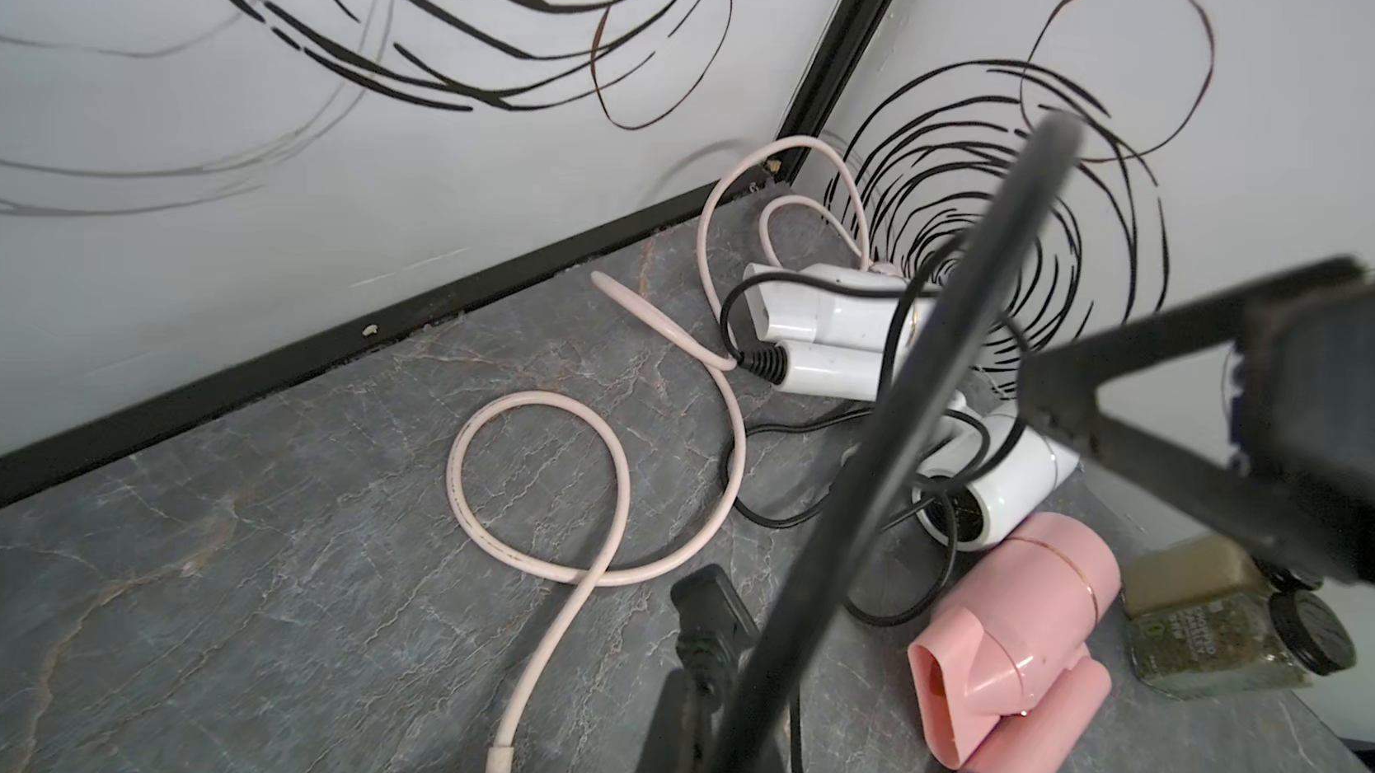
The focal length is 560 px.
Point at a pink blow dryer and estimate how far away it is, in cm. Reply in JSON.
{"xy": [1011, 685], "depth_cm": 29.2}
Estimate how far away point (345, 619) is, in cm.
24.9
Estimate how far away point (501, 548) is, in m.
0.28
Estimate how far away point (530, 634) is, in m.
0.27
